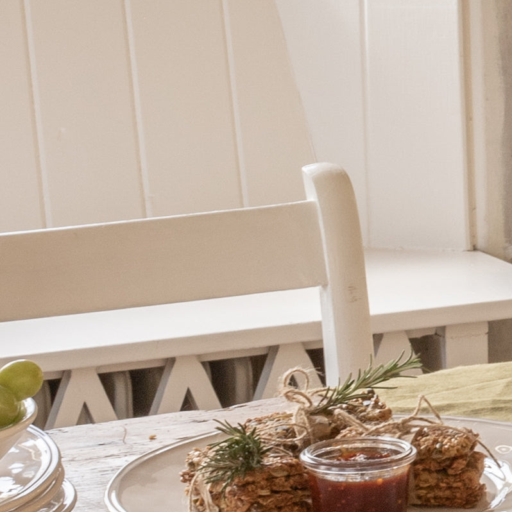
- How far does the glass jar of jam seen at [359, 484] sit from the rosemary sprig seen at [365, 382]?
(a) 35 centimeters (b) 20 centimeters
- (b) 20 centimeters
- In this image, which is closer: the rosemary sprig seen at [365, 382] or the glass jar of jam?
(a) the glass jar of jam (b) the rosemary sprig
- (a) the glass jar of jam
